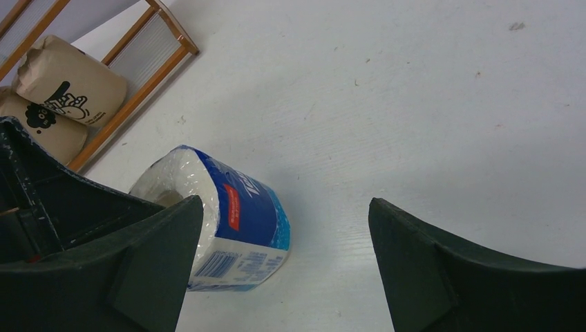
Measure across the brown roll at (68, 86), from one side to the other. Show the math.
Physical span ≈ 9.4 cm
Edge pixels: (55, 111), (86, 55)
Apparent span = √((86 − 55)² + (111 − 55)²) = 64 px
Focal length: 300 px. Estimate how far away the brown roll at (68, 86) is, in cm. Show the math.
Distance = focal length × physical span / apparent span = 300 × 9.4 / 64 = 44.1 cm
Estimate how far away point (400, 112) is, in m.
0.284
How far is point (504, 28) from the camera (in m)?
0.264
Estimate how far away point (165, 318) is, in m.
0.105
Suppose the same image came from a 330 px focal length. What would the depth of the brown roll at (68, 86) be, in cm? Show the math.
Distance = focal length × physical span / apparent span = 330 × 9.4 / 64 = 48.5 cm
